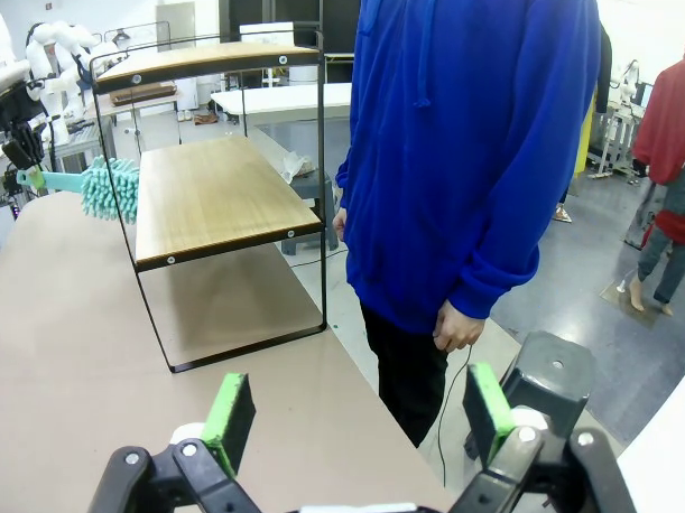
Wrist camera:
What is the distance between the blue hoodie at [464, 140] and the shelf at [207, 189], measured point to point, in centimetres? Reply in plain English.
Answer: Measured point to point, the blue hoodie at [464, 140] and the shelf at [207, 189] are 34.7 cm apart.
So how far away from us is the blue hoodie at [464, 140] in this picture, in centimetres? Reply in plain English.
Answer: The camera sees the blue hoodie at [464, 140] at a depth of 51.0 cm.
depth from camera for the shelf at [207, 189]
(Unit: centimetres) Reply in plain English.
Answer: The distance between the lens and the shelf at [207, 189] is 50.4 cm.
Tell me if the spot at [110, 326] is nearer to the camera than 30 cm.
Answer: no
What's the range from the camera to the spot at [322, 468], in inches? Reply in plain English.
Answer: From the lens, the spot at [322, 468] is about 13.9 in away.
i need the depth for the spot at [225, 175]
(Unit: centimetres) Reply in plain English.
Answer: From where the picture was taken, the spot at [225, 175] is about 54.8 cm away.
